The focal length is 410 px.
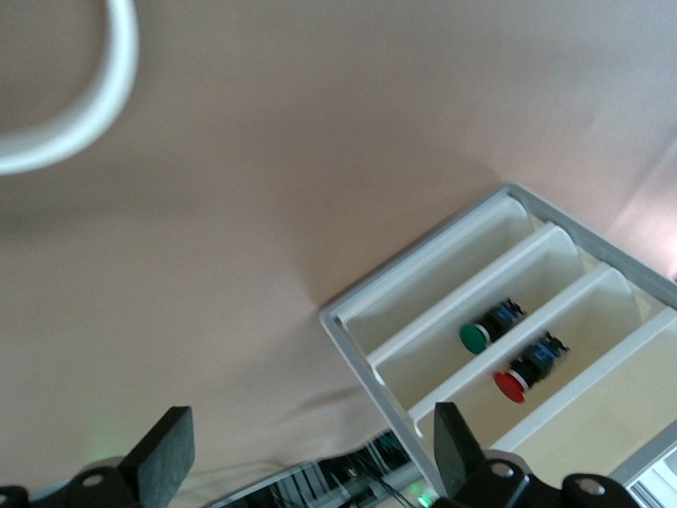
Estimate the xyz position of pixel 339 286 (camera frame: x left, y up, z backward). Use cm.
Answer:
(0.3, -3.1, -46.6)

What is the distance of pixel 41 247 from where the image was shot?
27.5 centimetres

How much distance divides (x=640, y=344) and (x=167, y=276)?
1.367ft

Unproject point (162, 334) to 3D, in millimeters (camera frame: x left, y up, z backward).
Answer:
(167, -71, -380)

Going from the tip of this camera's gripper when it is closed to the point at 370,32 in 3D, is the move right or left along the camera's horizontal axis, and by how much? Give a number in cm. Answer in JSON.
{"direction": "right", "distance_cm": 3.1}

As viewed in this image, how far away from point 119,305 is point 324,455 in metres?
0.573

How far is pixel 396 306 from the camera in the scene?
1.592 ft

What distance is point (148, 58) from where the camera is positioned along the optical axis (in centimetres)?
23.8

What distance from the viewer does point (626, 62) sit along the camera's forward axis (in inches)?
18.45

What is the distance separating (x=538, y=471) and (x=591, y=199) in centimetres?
44.6

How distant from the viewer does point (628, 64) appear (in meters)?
0.472

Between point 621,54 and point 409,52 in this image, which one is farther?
point 621,54

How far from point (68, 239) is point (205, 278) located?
0.366 feet

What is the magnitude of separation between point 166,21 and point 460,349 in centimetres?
44.2

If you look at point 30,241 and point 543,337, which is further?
point 543,337

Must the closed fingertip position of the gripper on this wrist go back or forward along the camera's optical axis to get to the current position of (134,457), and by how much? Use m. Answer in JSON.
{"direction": "back", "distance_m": 0.049}

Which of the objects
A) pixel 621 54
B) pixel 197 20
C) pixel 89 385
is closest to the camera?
pixel 197 20

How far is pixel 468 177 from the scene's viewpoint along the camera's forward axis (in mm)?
457

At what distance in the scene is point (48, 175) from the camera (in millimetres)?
250

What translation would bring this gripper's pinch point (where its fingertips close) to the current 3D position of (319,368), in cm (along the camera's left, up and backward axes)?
(2.0, -8.9, -39.7)

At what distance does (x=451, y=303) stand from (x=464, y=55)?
23.6cm

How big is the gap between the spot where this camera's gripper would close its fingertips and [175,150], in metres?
0.206

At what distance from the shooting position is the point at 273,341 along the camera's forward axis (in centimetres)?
47.0

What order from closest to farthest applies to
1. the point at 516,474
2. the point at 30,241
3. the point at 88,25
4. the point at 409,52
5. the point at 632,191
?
the point at 516,474 < the point at 88,25 < the point at 30,241 < the point at 409,52 < the point at 632,191

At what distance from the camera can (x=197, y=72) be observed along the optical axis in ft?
0.839

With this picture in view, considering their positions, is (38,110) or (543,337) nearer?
(38,110)

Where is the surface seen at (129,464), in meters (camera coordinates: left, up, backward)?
(0.060, -0.058, -0.114)
